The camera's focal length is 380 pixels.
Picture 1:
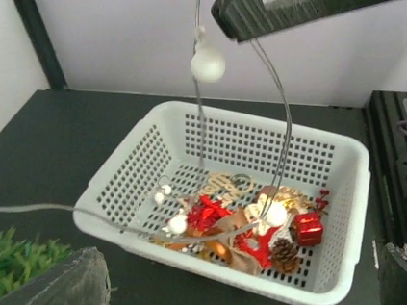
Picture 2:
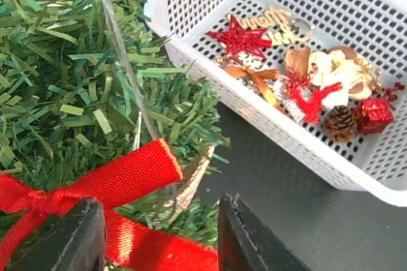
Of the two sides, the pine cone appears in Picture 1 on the right.
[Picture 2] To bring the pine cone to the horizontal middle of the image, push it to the left.
